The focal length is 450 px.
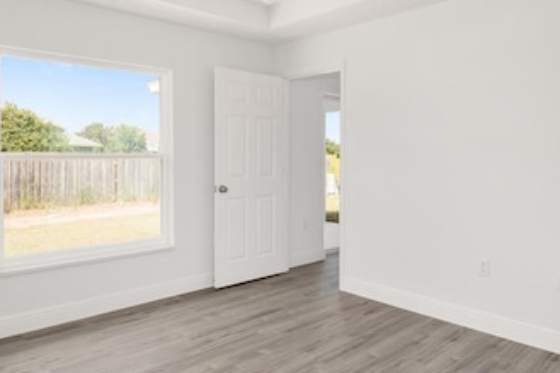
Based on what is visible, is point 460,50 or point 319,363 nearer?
point 319,363

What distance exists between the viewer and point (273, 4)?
4.34 metres

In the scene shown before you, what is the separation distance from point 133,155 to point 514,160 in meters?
3.21

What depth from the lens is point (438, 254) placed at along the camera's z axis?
375 cm

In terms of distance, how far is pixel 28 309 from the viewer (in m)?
3.57

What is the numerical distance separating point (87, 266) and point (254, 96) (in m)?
2.27

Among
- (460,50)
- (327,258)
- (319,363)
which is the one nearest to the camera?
(319,363)

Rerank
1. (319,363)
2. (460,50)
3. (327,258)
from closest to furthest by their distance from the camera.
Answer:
(319,363) → (460,50) → (327,258)

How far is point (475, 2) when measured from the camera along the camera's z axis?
132 inches

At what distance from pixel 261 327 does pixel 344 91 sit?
2.32 metres

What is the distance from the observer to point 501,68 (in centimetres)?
327

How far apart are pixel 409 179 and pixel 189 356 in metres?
2.26

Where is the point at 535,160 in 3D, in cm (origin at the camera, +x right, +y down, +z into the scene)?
(182, -19, 313)

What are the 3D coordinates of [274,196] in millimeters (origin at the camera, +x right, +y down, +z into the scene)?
(-43, 99, 4998)

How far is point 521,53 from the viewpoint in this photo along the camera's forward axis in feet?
10.3

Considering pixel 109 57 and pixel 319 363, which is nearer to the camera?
pixel 319 363

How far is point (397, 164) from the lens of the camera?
401cm

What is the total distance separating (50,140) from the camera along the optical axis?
3745mm

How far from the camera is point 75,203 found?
3.90 meters

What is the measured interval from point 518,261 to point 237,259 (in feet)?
8.56

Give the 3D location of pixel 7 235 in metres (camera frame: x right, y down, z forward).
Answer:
(-2.08, 0.37, 3.59)

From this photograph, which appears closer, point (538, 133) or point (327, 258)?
point (538, 133)

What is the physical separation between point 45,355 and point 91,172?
1481 millimetres
